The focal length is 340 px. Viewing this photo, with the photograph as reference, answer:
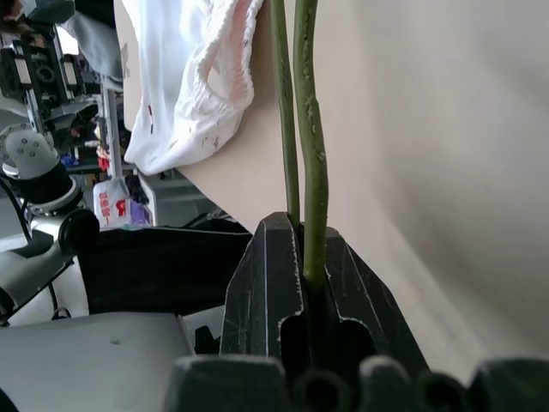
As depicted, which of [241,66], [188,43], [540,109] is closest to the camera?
[540,109]

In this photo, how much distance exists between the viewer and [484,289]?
10.2 cm

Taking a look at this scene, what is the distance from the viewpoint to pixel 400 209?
0.407 feet

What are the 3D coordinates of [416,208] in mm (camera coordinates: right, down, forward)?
(52, 1, 118)

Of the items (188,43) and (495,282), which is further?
(188,43)

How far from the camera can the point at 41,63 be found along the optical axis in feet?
0.896

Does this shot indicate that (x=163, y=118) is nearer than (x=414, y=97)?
No

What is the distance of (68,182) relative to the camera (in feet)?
1.316

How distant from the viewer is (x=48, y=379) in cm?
27.0

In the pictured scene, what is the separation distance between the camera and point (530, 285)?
0.092 metres

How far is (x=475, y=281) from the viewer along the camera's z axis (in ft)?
0.342

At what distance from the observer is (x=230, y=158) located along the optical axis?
24.9cm

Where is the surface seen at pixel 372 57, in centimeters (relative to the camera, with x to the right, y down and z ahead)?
(3.9, -5.5, 12.6)

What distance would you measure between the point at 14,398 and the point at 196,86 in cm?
27.2

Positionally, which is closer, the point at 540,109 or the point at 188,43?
the point at 540,109

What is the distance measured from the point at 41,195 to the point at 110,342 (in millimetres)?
192

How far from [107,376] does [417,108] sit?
301mm

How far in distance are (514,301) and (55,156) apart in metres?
0.432

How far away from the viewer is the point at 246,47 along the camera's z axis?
0.187 metres

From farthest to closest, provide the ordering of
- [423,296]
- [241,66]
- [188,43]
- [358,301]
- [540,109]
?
[188,43] > [241,66] > [423,296] > [540,109] > [358,301]

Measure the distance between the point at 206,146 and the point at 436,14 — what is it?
0.177 metres

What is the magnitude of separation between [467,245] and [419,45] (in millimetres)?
67

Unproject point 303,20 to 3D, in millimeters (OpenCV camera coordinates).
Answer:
(7, -36, 66)
